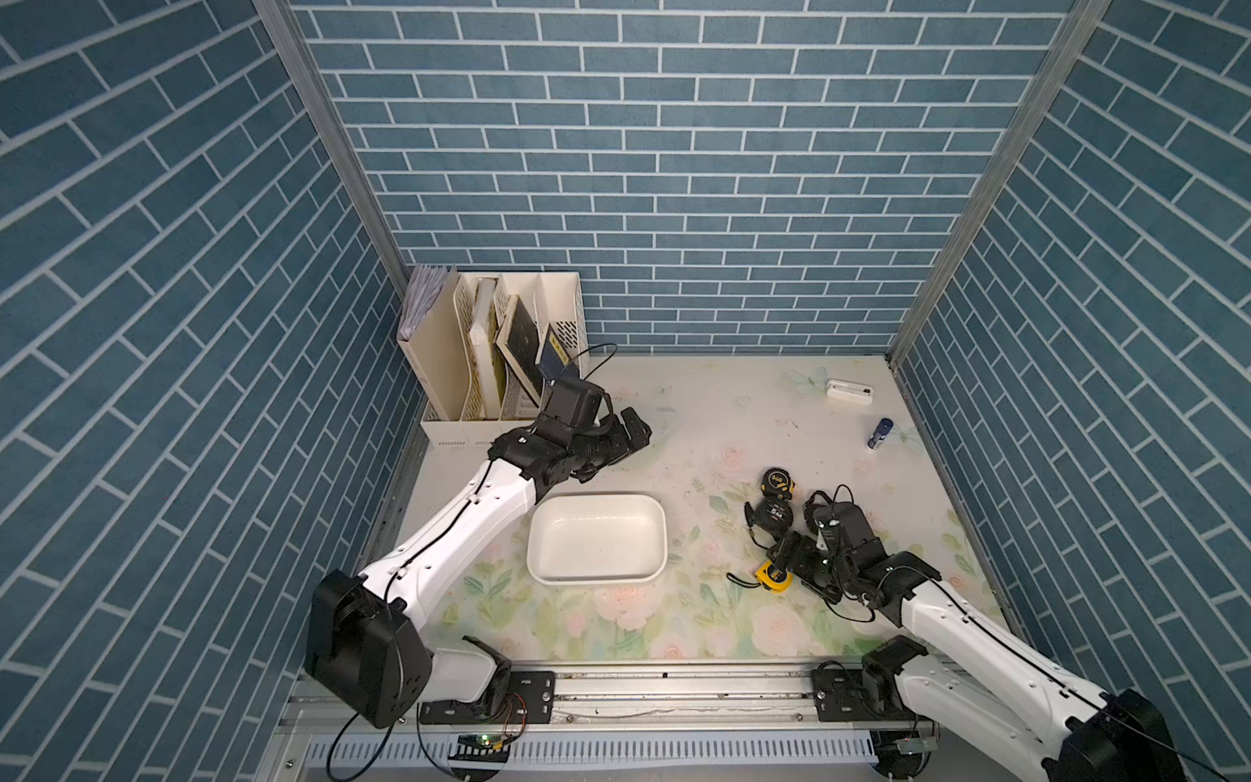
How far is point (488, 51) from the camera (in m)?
0.762
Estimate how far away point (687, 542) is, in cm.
92.0
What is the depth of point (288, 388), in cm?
74.7
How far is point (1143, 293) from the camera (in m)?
0.645
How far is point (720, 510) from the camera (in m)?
0.964
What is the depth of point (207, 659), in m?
0.608
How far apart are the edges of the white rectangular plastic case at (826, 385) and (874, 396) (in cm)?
11.6
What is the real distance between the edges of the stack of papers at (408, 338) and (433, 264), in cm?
20.2
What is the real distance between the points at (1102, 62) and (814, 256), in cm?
49.4
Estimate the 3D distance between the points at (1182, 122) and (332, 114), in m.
1.230
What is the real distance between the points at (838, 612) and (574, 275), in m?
0.826
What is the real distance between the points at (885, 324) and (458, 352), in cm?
100.8
